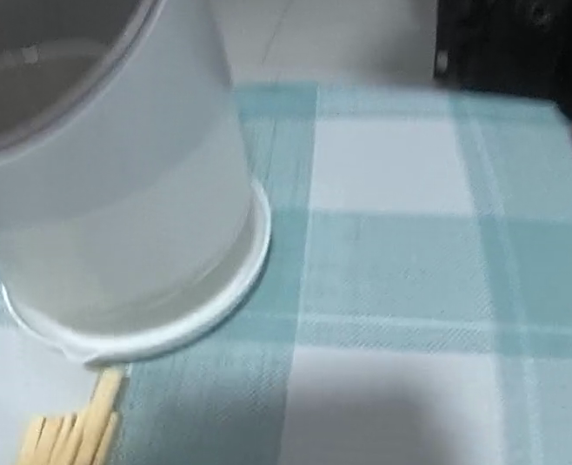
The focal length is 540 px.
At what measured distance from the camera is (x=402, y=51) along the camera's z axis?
3.973ft

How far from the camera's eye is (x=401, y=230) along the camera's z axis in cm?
23.0

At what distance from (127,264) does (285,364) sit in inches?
2.66

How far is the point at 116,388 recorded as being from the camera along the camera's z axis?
0.180m

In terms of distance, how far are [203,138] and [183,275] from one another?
4.8 centimetres

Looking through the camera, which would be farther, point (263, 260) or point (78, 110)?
point (263, 260)

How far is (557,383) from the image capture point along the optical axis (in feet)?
0.568

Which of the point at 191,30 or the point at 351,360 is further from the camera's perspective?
the point at 351,360

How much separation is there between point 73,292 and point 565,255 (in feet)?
0.655

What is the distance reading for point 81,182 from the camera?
0.130 m

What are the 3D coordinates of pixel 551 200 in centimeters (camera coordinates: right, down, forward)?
(12.9, -2.0, 23.8)

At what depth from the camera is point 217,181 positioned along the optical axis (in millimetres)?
170

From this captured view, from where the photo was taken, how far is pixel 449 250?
220mm

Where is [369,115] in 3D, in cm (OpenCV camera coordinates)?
(4.8, -6.6, 29.3)

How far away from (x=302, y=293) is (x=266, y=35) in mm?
1230

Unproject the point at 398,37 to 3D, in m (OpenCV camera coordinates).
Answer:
(0.294, -0.494, 1.271)

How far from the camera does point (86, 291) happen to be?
0.534 feet

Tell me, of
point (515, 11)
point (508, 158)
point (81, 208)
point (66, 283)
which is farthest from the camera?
point (515, 11)

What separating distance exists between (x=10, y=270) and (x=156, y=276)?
0.159 feet

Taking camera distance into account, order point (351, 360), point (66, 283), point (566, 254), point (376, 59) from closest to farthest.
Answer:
1. point (66, 283)
2. point (351, 360)
3. point (566, 254)
4. point (376, 59)

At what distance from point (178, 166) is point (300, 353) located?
0.082 metres

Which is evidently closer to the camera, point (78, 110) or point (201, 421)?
point (78, 110)

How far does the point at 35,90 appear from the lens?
133 millimetres
